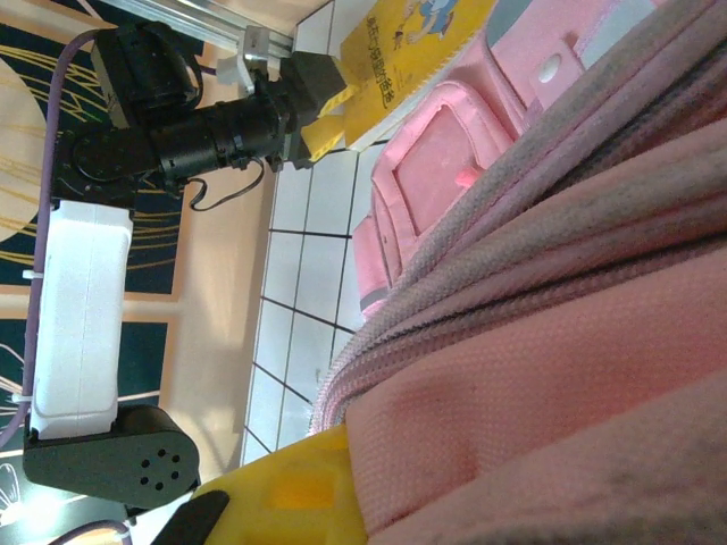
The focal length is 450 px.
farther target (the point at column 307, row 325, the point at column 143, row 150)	point at column 307, row 325
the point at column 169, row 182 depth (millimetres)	391
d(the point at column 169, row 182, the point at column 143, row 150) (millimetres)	40
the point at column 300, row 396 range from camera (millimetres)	554
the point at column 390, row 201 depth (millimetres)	364
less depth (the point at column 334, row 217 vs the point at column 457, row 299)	point at column 457, row 299
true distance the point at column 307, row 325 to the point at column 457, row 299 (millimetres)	485
